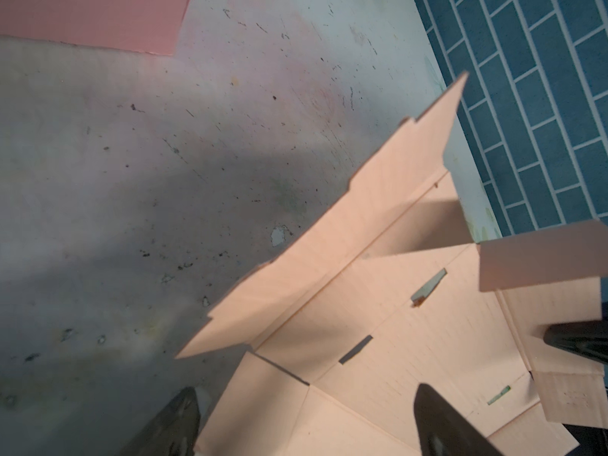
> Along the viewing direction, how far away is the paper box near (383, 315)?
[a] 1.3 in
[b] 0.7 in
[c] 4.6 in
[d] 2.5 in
c
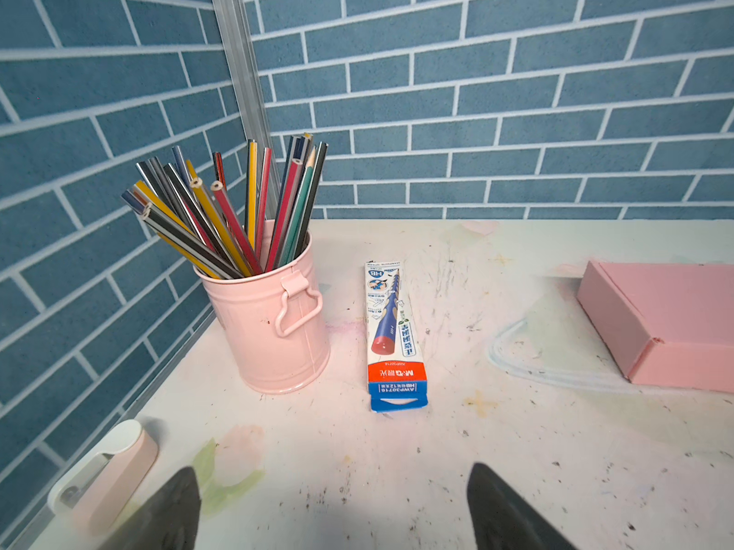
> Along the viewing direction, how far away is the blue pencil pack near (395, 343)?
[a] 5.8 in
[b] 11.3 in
b
